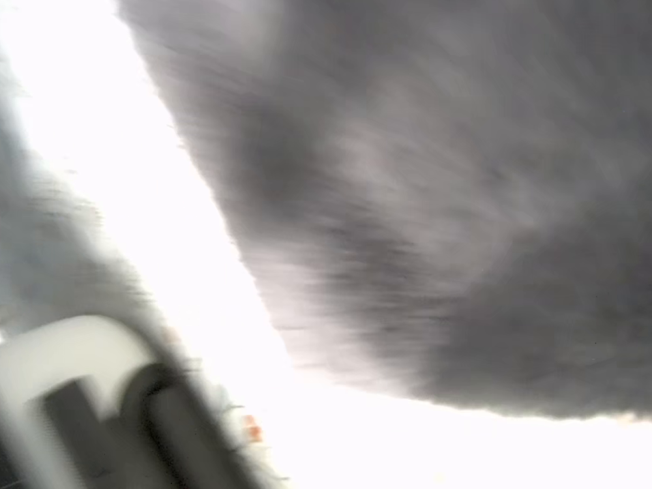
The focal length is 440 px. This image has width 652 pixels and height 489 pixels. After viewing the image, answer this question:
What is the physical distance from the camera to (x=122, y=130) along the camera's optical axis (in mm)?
210

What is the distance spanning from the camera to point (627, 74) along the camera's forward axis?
0.309 ft

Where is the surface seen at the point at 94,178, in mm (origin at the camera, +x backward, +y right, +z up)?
(-243, -136, 36)

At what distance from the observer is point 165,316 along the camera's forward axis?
23.9 centimetres

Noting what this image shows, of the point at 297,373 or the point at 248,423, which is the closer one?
the point at 297,373

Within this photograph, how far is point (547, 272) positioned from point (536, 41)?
4.9cm

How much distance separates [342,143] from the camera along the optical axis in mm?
133

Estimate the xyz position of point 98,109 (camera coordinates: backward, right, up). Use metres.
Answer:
(-0.218, -0.120, 0.066)

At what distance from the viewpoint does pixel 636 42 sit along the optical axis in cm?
9.2

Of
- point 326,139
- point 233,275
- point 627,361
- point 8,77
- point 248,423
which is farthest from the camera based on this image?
point 8,77

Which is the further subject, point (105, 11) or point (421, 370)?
point (105, 11)

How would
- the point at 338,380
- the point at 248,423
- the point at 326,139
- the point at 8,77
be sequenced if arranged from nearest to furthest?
the point at 326,139 → the point at 338,380 → the point at 248,423 → the point at 8,77

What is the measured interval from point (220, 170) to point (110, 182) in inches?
3.86

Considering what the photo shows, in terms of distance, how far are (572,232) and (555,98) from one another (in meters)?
0.028

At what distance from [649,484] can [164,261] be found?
19.9 cm

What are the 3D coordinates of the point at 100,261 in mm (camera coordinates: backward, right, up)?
(-272, -151, -11)

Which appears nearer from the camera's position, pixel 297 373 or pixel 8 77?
pixel 297 373

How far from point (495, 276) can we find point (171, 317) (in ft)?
0.573

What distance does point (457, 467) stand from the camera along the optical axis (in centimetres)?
14.7

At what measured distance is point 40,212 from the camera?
1.033 ft

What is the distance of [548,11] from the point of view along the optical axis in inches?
3.84

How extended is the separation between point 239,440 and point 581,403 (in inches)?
6.54

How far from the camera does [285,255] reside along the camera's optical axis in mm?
166
